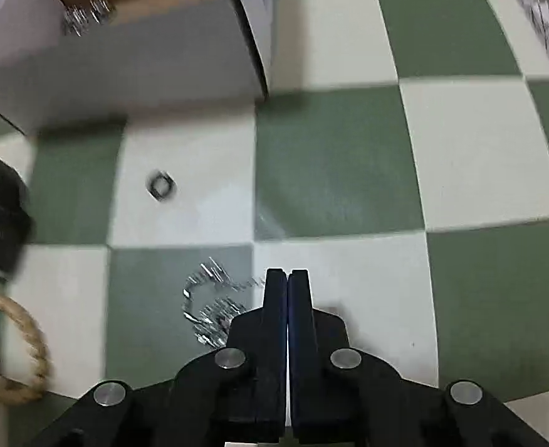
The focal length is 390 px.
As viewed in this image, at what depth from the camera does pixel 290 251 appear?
164mm

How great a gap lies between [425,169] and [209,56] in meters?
0.109

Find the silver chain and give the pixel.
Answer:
(211,307)

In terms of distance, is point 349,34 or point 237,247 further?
point 349,34

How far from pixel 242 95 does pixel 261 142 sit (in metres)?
0.028

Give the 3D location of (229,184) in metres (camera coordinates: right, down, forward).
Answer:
(-0.021, -0.018, 0.179)

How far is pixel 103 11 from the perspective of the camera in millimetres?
234

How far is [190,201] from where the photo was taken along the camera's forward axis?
17.9 cm

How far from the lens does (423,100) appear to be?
0.174 meters

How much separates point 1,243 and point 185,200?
0.114 metres

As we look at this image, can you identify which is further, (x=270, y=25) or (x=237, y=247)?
(x=270, y=25)

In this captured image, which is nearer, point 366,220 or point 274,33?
point 366,220

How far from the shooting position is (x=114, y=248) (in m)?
0.179

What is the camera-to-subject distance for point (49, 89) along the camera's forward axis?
6.84 inches

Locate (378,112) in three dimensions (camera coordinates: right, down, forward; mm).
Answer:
(50, -53, 176)

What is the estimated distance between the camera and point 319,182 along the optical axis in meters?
0.171

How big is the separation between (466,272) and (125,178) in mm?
169

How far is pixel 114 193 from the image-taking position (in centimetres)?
18.9
